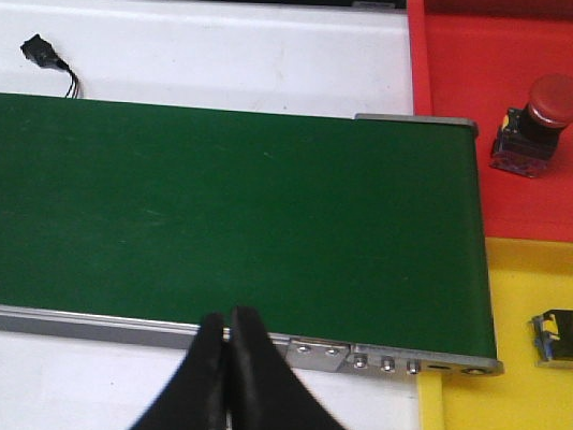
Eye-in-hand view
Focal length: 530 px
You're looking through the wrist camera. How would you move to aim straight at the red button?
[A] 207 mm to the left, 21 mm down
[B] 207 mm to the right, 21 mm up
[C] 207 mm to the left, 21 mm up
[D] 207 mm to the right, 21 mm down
B
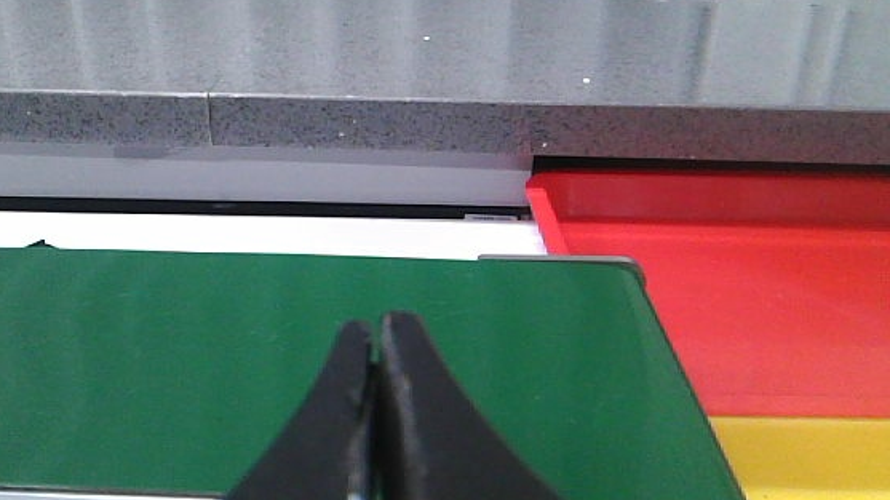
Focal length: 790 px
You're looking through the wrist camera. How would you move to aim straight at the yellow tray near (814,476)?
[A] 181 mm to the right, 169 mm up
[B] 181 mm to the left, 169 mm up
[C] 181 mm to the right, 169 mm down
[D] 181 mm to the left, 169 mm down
C
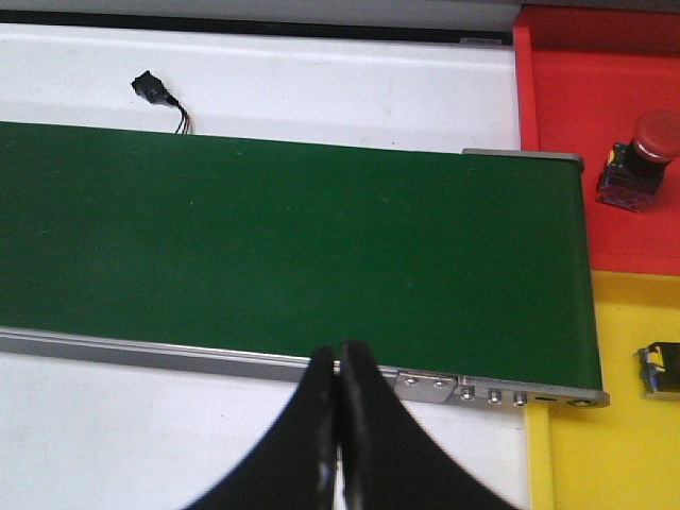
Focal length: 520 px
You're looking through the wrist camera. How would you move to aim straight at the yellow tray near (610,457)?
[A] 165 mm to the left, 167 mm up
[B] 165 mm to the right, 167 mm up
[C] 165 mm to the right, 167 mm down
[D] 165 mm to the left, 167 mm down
C
